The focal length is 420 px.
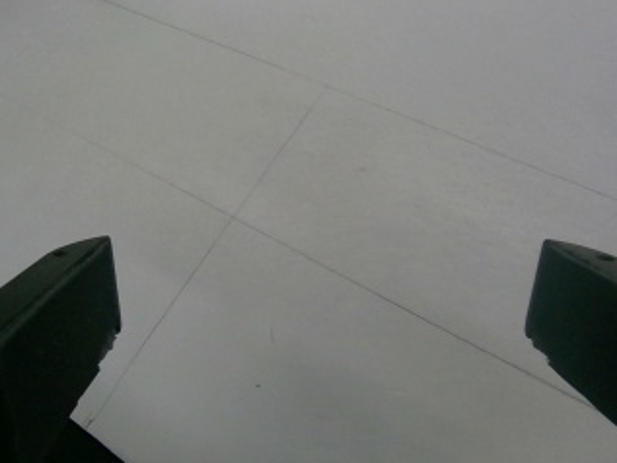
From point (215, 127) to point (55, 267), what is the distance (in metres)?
0.16

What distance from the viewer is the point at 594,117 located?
22.0 cm

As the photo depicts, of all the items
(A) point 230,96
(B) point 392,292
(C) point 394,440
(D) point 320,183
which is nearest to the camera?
(C) point 394,440

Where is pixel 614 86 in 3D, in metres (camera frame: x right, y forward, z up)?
(0.157, 0.227, 0.075)

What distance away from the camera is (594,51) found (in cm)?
23.8

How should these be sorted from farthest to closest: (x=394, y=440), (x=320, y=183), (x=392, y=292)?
(x=320, y=183) > (x=392, y=292) > (x=394, y=440)

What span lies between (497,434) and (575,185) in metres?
0.12

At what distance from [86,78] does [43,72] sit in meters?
0.03

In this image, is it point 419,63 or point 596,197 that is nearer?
point 596,197

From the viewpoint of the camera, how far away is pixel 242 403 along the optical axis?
0.553 ft

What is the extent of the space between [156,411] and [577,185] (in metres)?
0.21

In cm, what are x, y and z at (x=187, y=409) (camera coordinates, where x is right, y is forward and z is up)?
(-4.9, 16.8, -7.2)

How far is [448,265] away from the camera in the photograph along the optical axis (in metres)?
0.19

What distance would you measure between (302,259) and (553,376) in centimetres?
11.0

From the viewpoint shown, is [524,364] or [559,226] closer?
[524,364]

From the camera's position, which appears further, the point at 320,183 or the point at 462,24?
the point at 462,24

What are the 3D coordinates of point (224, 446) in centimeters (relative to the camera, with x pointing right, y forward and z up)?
(-3.3, 16.2, -8.4)

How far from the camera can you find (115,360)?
0.577ft

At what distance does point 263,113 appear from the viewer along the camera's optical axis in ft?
0.75

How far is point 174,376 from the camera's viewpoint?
0.17 metres

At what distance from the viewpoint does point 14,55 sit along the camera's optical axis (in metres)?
0.25

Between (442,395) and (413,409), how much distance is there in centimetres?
1.3

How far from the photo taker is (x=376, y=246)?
0.19 meters
